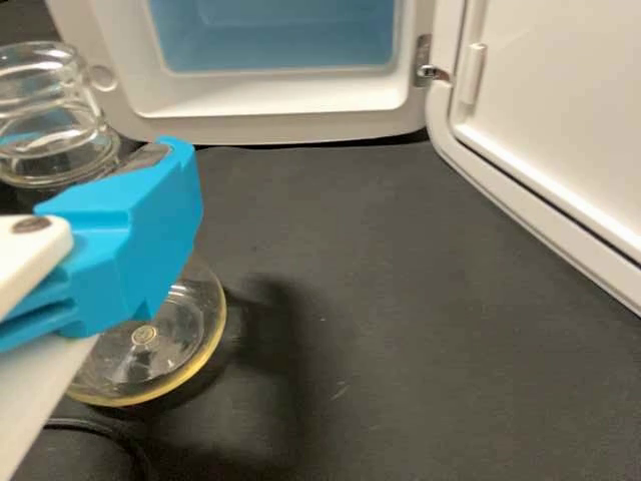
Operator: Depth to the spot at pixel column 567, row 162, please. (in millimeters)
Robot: Close to 222 millimeters.
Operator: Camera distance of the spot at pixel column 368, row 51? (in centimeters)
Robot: Around 40.7 centimeters.
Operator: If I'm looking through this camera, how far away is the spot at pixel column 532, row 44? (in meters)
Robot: That's 0.221 meters.
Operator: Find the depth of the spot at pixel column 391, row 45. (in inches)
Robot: 15.0 inches, roughly.
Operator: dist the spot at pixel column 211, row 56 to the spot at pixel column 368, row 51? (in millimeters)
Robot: That's roughly 149 millimeters.
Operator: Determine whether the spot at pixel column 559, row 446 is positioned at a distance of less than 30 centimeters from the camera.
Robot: Yes.
